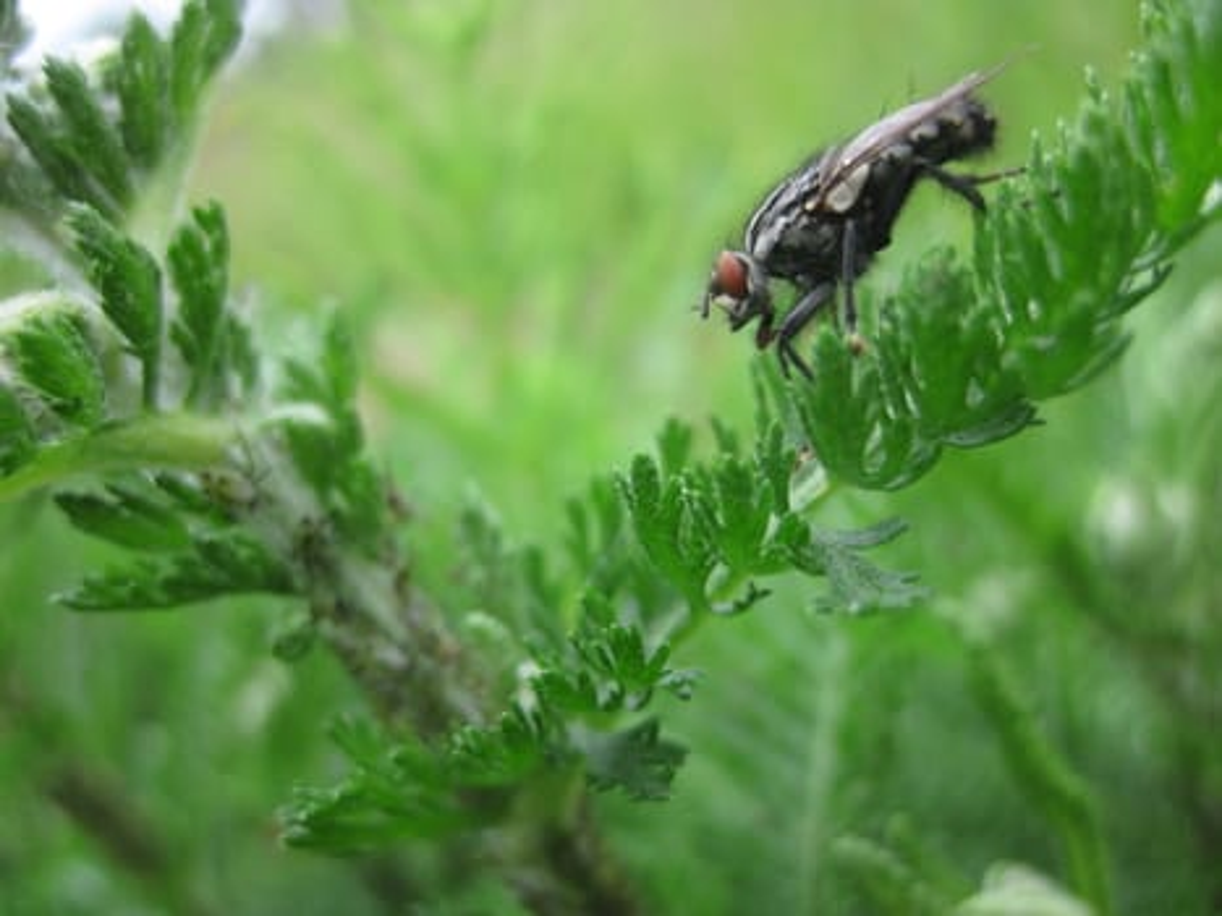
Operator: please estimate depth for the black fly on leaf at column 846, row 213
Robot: About 73 mm.
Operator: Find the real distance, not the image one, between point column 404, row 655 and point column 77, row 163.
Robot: About 17 mm.
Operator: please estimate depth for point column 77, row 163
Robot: About 67 mm.
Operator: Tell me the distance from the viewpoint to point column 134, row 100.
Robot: About 67 mm.
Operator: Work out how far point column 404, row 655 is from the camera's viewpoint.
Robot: About 70 mm.
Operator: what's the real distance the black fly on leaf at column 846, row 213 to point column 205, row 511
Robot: About 22 mm.
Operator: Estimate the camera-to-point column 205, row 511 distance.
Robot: About 69 mm.
